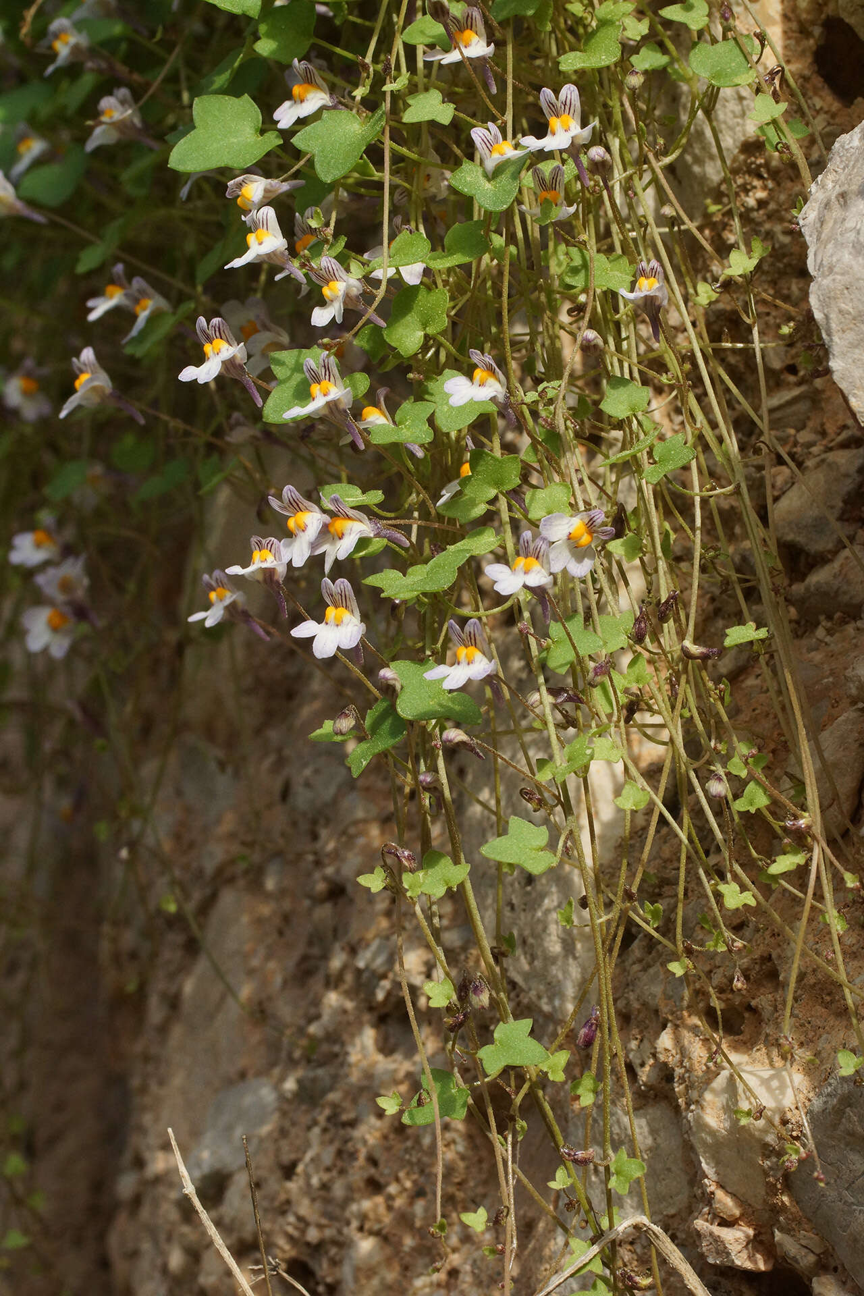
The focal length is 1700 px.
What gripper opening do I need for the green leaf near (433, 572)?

1.9 cm

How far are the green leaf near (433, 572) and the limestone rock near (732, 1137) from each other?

9.4 cm

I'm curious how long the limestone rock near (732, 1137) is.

2.9 cm

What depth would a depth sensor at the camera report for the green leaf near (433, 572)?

25.4 cm

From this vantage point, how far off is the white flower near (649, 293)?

26.1 cm

